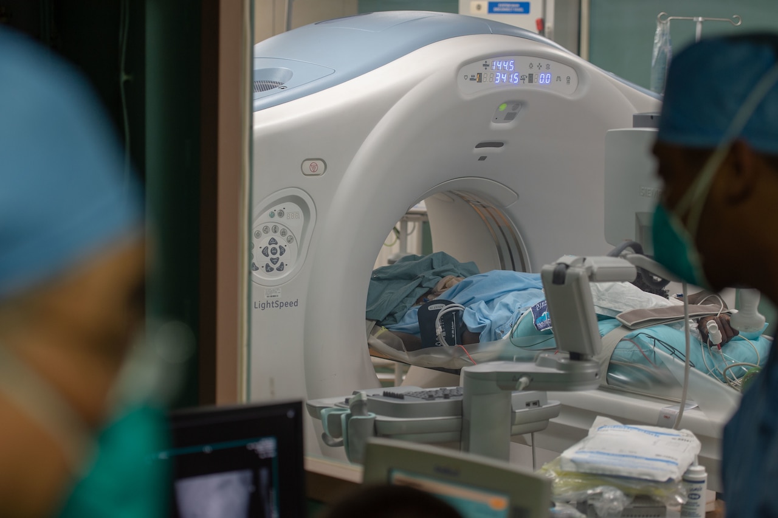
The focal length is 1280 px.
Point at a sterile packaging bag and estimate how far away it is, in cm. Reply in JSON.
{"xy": [632, 452], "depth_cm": 376.1}
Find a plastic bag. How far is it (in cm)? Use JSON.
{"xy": [622, 484], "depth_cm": 364.8}
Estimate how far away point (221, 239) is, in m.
3.363
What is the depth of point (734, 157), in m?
2.616
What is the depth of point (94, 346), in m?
2.215
